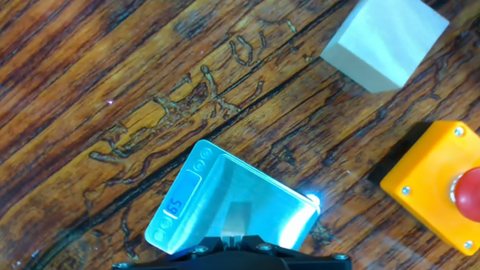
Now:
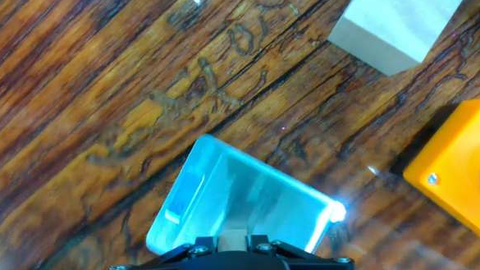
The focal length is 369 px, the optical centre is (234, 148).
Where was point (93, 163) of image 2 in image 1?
[96, 160]
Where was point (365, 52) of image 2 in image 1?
[353, 71]
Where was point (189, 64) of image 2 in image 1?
[192, 70]
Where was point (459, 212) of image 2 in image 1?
[427, 220]
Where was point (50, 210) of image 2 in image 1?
[52, 203]
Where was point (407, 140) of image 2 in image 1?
[385, 152]
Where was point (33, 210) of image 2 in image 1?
[36, 203]
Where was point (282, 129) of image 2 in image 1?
[275, 135]
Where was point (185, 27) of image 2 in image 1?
[190, 35]
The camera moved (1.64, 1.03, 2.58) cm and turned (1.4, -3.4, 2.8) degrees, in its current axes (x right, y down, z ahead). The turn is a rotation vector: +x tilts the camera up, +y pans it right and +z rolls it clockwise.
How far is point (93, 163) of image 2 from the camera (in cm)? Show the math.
Match in image 1: (96, 160)
Lens distortion: small
With the camera's turn undone = (96, 160) rotated by (-1.4, 3.4, -2.8) degrees = (121, 175)
Disparity in x = 121 - 93 = 28 px
Pixels from centre = 121 - 234 = -113 px
Depth = (focal length * move right - pixels from centre * move ahead) / disparity = (369 * 1.64 - (-113) * 2.58) / 28 = (605.16 - (-291.54)) / 28 = 896.7 / 28 = 32.0 cm
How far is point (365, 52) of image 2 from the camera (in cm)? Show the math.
Match in image 1: (353, 71)
Lens distortion: small
With the camera's turn undone = (353, 71) rotated by (-1.4, 3.4, -2.8) degrees = (373, 73)
Disparity in y = 73 - 52 = 21 px
Pixels from centre = 73 - 148 = -75 px
Depth = (focal length * move down - pixels from centre * move ahead) / disparity = (369 * 1.03 - (-75) * 2.58) / 21 = (380.07 - (-193.5)) / 21 = 573.57 / 21 = 27.3 cm
